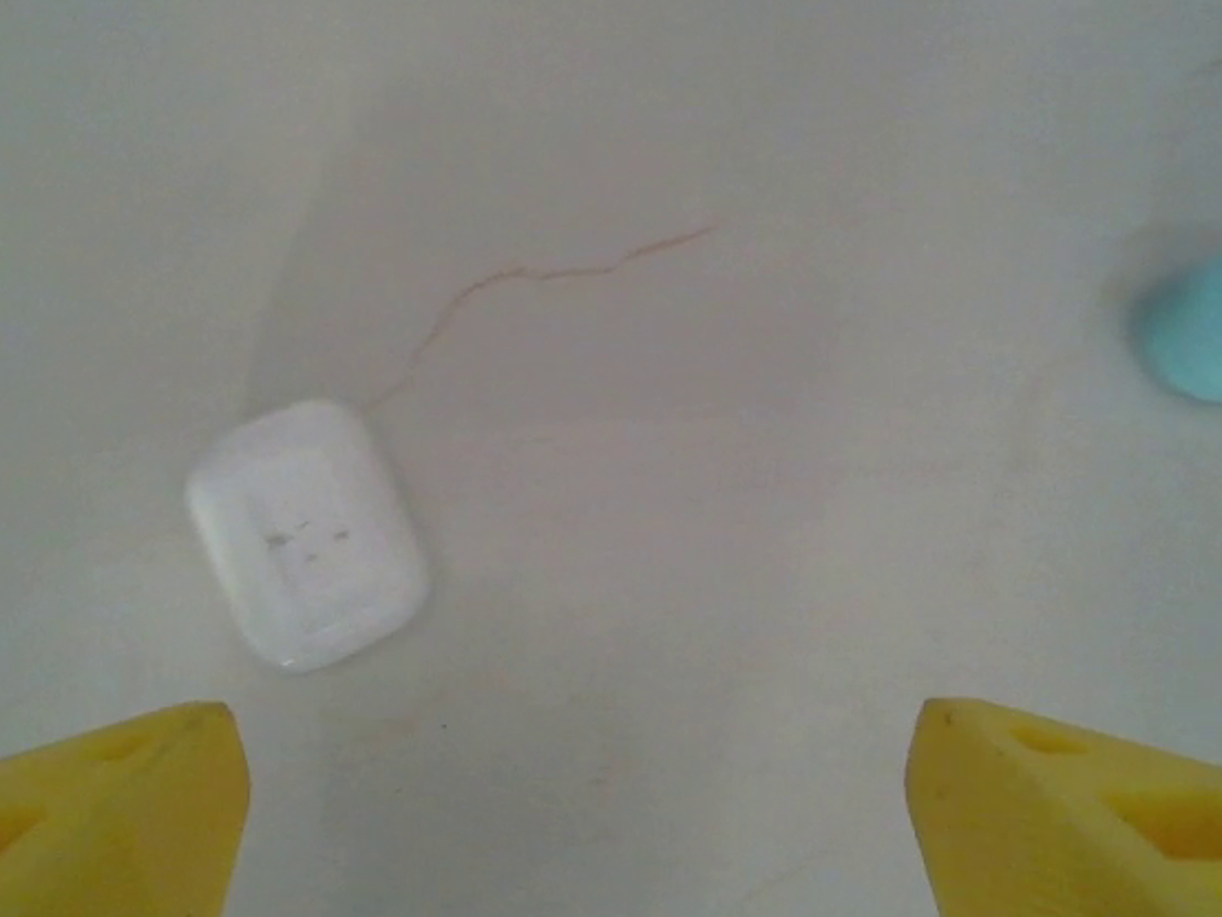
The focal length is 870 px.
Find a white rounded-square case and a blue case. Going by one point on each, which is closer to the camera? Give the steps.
White rounded-square case: at (308, 535), depth ~ 19.6 cm
Blue case: at (1207, 325), depth ~ 22.8 cm
Compare the depths: 19.6 < 22.8
Closer to the camera: white rounded-square case
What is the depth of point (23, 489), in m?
0.209
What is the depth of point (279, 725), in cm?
20.3
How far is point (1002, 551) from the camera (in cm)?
23.1
